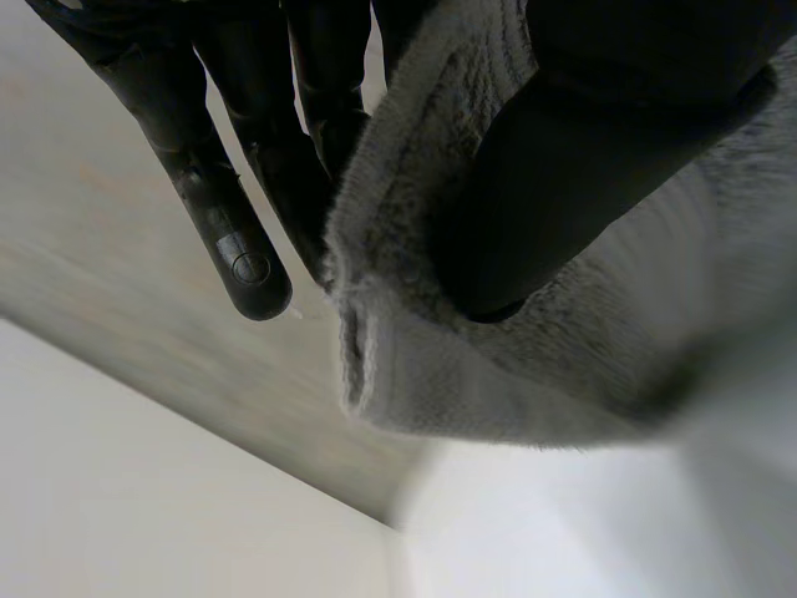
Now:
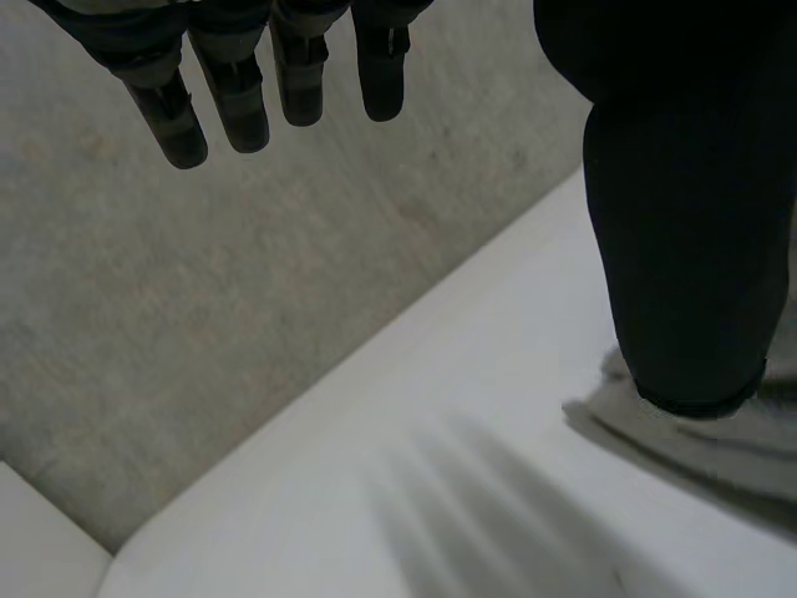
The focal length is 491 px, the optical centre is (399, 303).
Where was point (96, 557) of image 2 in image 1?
[384, 532]
